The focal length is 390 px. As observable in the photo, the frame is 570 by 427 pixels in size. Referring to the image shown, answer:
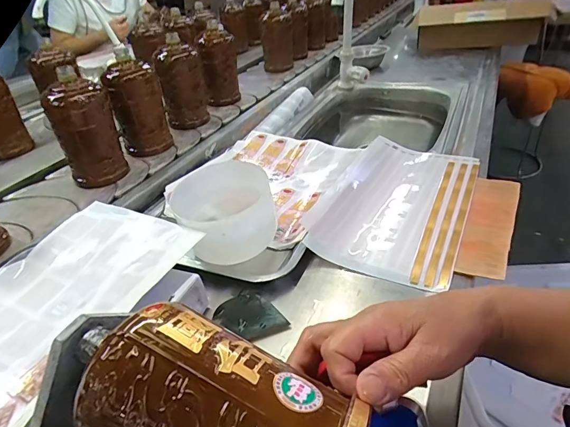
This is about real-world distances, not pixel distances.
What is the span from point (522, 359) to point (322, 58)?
1.195 meters

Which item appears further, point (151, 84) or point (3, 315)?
point (151, 84)

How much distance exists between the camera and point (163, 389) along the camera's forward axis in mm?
199

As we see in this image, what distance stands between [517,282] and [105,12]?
192.7 centimetres

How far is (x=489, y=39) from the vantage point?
131.9 cm

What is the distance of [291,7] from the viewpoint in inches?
49.09

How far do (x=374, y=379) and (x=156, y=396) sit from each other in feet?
0.404

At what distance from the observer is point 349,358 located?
9.72 inches

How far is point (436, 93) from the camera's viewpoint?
1.007 meters

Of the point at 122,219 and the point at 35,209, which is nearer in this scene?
the point at 122,219

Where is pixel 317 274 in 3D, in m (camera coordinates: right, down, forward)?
(0.039, 0.073, 0.456)

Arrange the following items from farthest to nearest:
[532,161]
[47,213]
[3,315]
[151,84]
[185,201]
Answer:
[532,161] > [151,84] > [47,213] > [185,201] > [3,315]

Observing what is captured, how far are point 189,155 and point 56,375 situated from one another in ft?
1.700

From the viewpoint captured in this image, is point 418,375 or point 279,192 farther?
point 279,192

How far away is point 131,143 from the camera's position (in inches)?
28.60

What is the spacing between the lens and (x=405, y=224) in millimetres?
509

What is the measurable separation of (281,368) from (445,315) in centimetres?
11.3

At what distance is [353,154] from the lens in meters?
0.665

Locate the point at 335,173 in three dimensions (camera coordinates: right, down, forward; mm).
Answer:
(81, -63, 616)

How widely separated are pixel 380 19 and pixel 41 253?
7.420ft

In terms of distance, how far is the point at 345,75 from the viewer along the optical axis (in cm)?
107.3

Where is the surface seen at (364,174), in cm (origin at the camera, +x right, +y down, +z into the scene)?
(12.6, -6.2, 61.3)

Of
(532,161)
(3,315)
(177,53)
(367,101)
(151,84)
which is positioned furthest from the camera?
(532,161)
